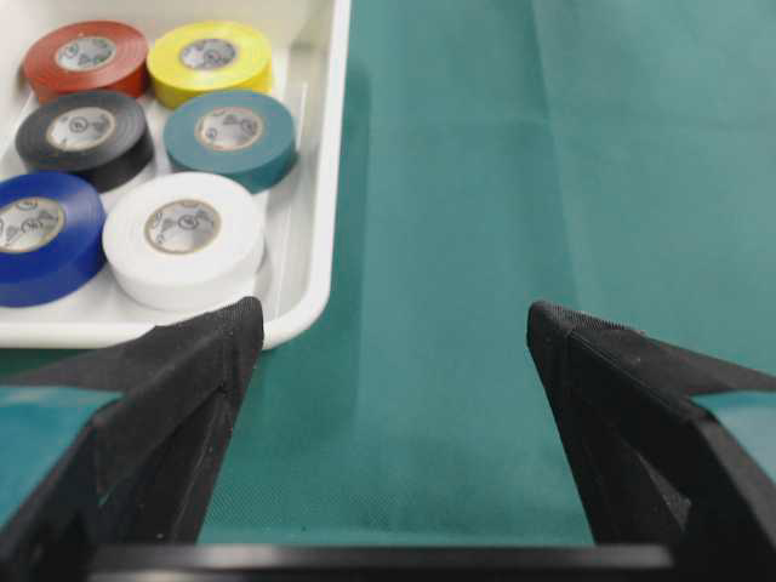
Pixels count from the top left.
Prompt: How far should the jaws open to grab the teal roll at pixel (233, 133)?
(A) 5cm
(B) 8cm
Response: B

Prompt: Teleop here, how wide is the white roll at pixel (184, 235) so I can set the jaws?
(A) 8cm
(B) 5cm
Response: A

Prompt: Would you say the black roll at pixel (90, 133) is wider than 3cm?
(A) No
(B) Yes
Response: B

